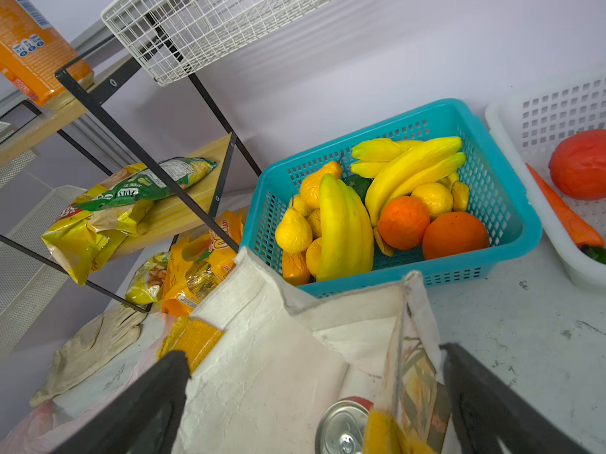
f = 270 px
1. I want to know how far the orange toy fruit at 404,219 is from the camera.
around 13.7 inches
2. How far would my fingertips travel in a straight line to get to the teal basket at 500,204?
around 11.5 inches
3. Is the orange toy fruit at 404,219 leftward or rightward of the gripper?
right
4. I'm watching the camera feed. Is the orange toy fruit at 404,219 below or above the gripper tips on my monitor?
above
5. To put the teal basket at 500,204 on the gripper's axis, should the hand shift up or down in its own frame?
down
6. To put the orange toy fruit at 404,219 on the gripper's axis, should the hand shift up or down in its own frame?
down
